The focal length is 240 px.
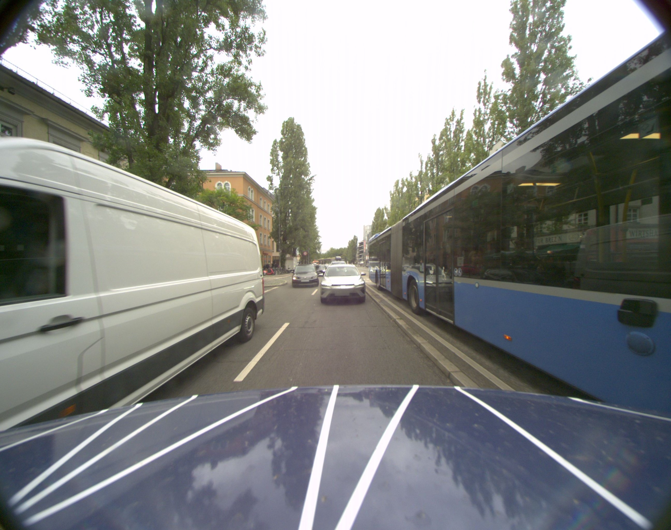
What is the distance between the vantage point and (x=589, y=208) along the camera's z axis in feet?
10.8

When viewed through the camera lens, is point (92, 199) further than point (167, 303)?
No

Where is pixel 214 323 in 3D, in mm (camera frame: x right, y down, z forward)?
(-1838, 837, 3544)

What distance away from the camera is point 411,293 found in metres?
6.84

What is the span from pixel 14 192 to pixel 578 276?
22.9 feet

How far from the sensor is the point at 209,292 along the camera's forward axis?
11.4ft

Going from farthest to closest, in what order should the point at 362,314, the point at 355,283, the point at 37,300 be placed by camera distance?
the point at 355,283
the point at 362,314
the point at 37,300

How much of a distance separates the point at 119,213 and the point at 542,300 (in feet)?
13.4

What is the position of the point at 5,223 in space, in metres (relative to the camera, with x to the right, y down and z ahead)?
(-2.11, -0.28, 1.50)

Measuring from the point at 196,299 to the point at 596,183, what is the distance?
19.0 ft

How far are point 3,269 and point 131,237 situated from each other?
0.79m

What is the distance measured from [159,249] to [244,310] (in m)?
2.26

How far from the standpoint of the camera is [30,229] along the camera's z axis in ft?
5.19

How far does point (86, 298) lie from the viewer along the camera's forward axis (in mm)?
1824

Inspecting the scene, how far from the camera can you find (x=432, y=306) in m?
5.73

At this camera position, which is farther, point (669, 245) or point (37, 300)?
point (669, 245)

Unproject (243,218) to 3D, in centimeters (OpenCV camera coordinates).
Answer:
(-1346, -705, 3413)

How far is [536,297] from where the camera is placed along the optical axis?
238 cm

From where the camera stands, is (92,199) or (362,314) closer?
(92,199)

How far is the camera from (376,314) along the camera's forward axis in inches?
298

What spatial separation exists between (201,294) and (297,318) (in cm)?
432

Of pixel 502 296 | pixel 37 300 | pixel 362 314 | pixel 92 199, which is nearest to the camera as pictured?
pixel 37 300

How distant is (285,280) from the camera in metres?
22.8
